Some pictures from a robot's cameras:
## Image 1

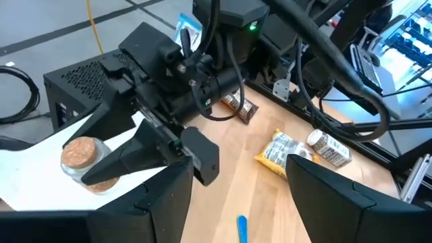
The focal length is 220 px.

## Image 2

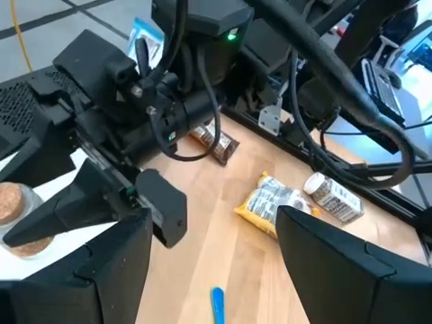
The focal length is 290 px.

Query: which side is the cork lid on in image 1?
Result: left
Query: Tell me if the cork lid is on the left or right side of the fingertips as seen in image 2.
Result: left
